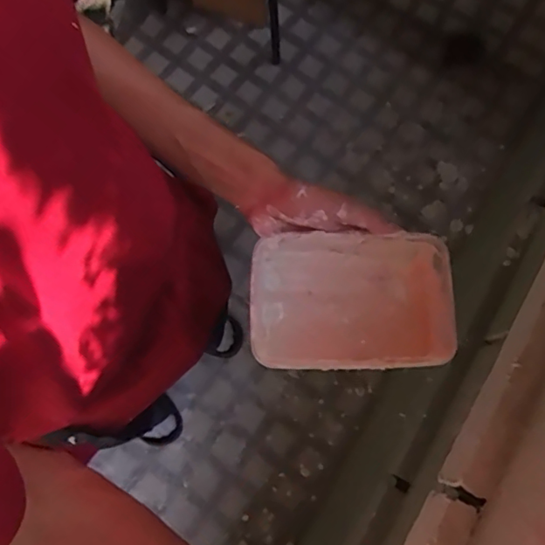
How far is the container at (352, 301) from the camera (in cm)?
48.0
